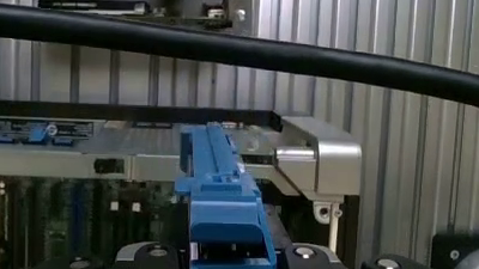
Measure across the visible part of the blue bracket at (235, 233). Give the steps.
Physical size: about 1.9 cm
Edge pixels: (191, 240), (268, 228)
Size in pixels = sqrt((268 - 191)^2 + (240 - 228)^2) = 78 px
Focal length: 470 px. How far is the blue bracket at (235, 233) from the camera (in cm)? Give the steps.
Depth = focal length * physical size / size in pixels = 470 * 1.9 / 78 = 11.4 cm
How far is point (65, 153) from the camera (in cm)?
30.8
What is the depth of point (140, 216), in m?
0.465
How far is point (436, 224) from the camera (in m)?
0.494
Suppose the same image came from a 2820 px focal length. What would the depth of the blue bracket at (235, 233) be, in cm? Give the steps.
Depth = focal length * physical size / size in pixels = 2820 * 1.9 / 78 = 68.7 cm
